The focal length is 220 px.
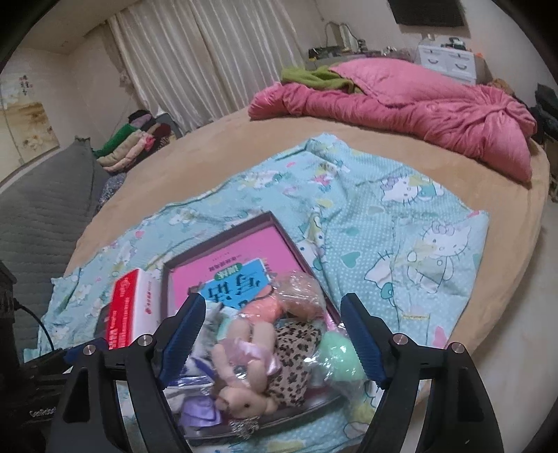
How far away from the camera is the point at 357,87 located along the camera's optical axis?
70.1 centimetres

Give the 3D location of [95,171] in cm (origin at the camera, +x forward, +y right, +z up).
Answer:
(124.7, -147.6, 55.4)

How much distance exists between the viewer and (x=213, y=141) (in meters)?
1.009

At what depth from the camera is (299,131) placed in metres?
0.718

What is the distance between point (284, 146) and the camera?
0.655m

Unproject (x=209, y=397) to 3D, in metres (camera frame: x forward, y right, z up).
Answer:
(0.168, -0.067, -0.161)

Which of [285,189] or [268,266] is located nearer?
[268,266]

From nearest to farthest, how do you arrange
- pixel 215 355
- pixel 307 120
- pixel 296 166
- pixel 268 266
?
pixel 215 355 < pixel 268 266 < pixel 296 166 < pixel 307 120

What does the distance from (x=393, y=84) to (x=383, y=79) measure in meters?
0.083

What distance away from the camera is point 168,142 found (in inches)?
69.37

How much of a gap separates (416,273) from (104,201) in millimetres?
1605

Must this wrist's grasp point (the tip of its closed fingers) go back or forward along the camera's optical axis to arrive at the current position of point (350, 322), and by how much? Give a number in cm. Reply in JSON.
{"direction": "back", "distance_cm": 2.5}

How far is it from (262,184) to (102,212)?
1.080 m

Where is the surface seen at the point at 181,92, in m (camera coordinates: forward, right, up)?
(2.037, -1.157, 1.813)

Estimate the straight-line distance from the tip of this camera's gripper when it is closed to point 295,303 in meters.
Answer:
0.089

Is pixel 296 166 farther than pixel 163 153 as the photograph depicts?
No

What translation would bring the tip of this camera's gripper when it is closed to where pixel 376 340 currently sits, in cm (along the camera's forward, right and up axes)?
(-5.2, 4.2, -0.7)

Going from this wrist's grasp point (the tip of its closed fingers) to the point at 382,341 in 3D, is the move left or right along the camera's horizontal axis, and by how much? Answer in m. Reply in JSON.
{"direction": "right", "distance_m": 0.044}

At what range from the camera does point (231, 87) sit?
2.247 metres

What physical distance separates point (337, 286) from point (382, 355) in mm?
198

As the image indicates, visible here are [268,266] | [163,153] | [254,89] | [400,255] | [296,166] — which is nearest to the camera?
[400,255]

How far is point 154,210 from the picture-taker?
639mm

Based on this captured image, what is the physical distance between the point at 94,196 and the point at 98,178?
252mm

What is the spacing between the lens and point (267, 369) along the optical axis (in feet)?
0.534

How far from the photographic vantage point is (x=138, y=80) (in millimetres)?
1659

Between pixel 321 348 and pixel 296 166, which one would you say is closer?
pixel 321 348

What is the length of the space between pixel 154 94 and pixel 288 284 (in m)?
2.882
